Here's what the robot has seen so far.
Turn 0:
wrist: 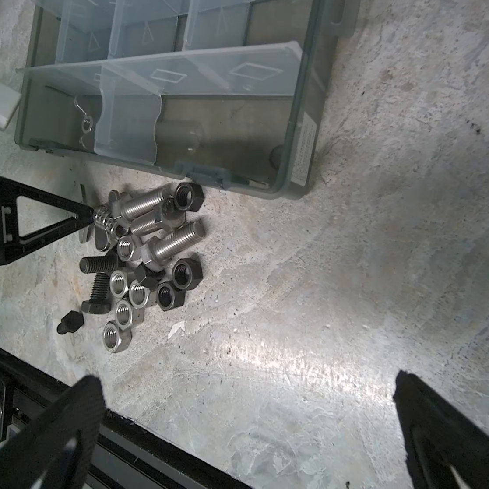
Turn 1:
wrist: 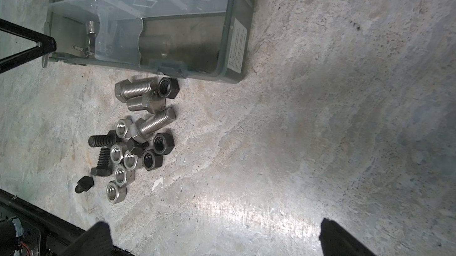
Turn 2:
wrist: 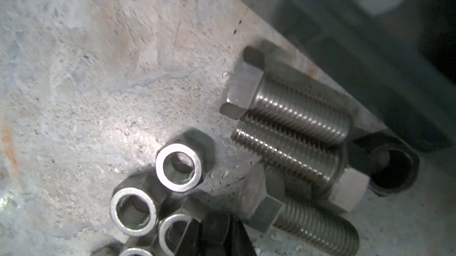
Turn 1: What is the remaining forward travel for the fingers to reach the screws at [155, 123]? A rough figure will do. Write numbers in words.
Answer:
Fourteen centimetres
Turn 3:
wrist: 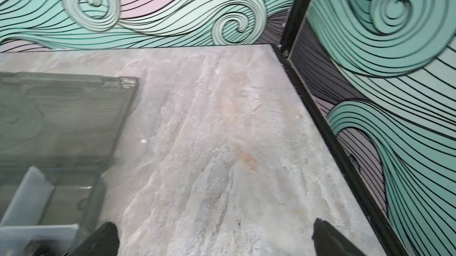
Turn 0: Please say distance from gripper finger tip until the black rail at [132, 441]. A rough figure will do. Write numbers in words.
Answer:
Twenty-two centimetres
